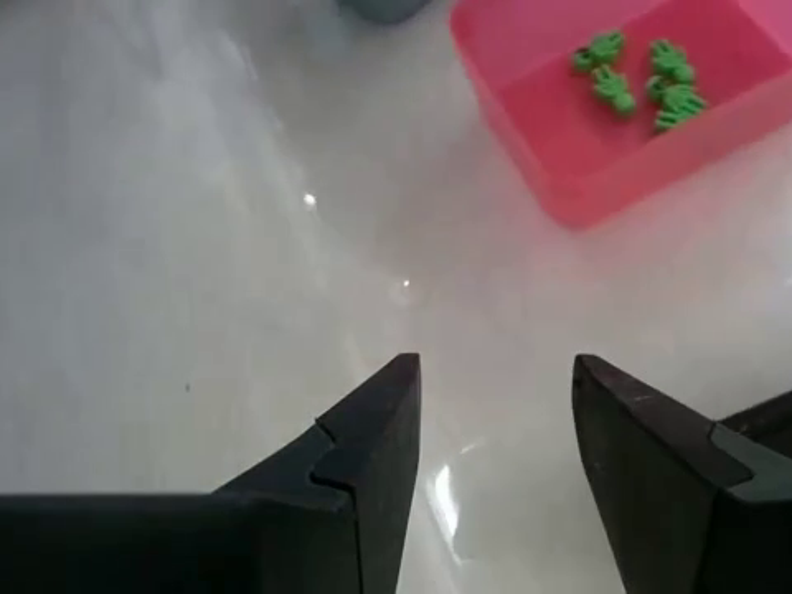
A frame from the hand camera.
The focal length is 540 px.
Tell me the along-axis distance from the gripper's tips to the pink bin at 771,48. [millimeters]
241 mm

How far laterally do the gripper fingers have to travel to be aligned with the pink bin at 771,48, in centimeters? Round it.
17 cm right

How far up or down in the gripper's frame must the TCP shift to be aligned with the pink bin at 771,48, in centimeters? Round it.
8 cm up

